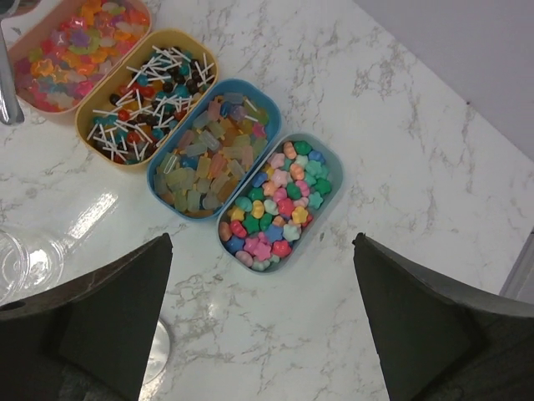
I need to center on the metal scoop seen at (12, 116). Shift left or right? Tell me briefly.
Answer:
Hmm, left.
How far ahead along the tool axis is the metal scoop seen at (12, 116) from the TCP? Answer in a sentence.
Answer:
That'd be 108 millimeters.
